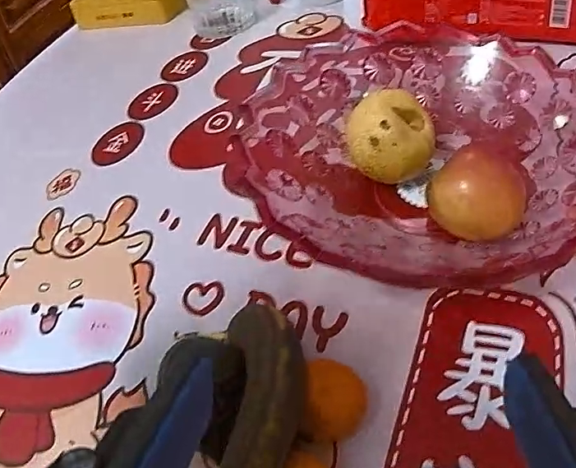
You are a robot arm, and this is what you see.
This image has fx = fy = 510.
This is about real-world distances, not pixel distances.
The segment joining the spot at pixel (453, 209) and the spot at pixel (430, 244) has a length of 4.0 cm.
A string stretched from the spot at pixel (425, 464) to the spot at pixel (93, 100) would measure 50.9 cm.
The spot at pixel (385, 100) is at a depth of 35.1 cm.
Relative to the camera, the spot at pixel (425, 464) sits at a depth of 25.0 cm.
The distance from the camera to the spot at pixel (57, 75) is 61.0 cm.
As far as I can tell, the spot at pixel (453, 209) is 29.8 cm from the camera.
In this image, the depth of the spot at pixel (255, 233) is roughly 37.5 cm.
